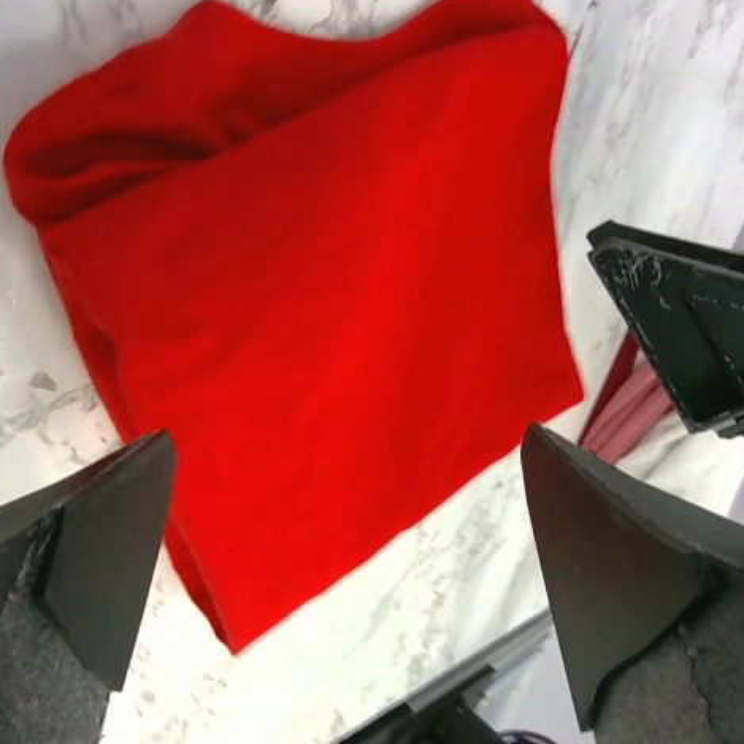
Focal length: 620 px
How should I move, left or right, to get my gripper in line with the red cloth at <295, 227>? Return JSON.
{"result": "left"}
Ignoring left-right and up-down, how far ahead of the fingers along the gripper's axis is the red cloth at <295, 227> (mm)? Return JSON.
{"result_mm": 75}
